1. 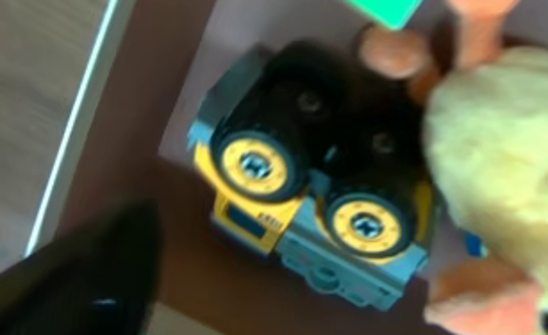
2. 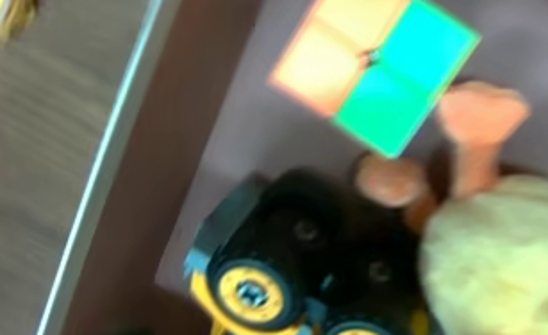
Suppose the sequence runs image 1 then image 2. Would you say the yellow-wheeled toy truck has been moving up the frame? no
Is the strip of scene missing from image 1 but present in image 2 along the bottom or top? top
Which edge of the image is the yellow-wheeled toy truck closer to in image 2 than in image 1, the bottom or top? bottom
